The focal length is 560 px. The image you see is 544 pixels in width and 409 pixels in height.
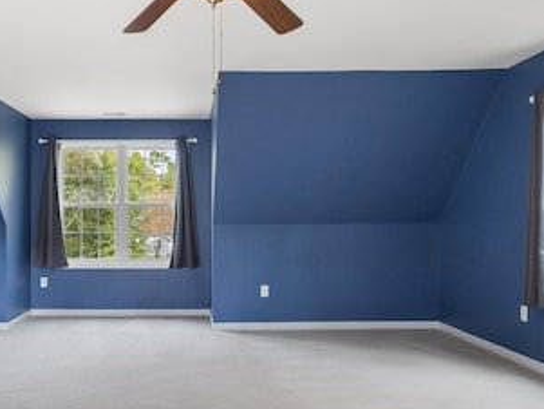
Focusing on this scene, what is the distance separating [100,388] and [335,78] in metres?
2.89

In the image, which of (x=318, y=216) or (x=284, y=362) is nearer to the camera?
(x=284, y=362)

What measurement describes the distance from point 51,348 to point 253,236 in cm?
218

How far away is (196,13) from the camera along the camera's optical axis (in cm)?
315

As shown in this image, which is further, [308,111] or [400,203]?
[400,203]

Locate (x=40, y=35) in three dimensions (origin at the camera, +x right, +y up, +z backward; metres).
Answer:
(-1.43, 1.05, -3.33)

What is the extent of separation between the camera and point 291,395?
136 inches

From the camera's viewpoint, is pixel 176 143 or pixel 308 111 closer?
pixel 308 111

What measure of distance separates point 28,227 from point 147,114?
1801mm

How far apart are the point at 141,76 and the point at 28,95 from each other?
125 cm

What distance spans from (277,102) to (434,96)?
1.26 metres

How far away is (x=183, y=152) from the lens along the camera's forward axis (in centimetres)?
604

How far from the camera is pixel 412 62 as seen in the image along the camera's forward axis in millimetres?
4367

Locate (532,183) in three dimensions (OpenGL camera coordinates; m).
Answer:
(1.70, 0.13, -4.01)

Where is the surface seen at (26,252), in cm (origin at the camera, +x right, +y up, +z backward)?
(-266, -52, -574)

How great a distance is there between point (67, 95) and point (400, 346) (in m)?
3.63

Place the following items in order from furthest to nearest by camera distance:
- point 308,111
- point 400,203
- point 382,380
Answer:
point 400,203 → point 308,111 → point 382,380

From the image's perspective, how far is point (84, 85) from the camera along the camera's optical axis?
14.9 ft

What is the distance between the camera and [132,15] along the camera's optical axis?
121 inches

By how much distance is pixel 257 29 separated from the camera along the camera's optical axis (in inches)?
137

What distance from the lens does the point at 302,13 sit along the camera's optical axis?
3.21 m

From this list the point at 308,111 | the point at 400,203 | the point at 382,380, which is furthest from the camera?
the point at 400,203

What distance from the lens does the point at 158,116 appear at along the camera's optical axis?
5.93 metres
